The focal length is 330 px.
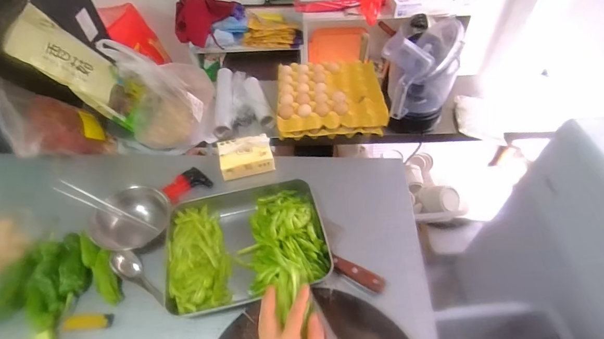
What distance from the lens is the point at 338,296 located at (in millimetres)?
547

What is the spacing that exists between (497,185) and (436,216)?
497 mm

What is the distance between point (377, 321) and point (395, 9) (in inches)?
56.15

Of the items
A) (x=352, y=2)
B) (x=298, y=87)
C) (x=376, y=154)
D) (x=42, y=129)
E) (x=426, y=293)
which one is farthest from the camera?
(x=352, y=2)

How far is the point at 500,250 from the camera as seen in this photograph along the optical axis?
100.3cm

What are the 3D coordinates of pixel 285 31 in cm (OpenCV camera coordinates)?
(-8.4, -68.0, 162.6)

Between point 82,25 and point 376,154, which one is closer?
point 82,25

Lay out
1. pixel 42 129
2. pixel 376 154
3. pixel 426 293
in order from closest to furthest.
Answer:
pixel 426 293, pixel 42 129, pixel 376 154

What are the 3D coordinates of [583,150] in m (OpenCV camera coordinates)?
(0.600, -0.042, 0.701)

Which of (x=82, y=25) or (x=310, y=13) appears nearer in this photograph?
(x=82, y=25)

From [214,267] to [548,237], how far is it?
0.781 m

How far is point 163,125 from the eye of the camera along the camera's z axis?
0.855 metres

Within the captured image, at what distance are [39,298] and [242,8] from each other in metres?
1.513

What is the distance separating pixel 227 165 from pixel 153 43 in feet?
4.226

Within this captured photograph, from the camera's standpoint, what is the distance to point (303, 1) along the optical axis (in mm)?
1641

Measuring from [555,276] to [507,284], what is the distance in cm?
21.1

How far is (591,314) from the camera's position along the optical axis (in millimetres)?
706

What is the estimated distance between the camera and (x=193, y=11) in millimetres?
1686

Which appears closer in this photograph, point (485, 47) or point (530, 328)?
point (530, 328)

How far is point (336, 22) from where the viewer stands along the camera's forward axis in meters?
1.605

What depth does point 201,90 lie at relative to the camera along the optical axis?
98.3 centimetres

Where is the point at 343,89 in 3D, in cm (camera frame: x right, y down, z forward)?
(11.7, -22.7, 92.8)

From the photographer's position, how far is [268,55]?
2.124 m
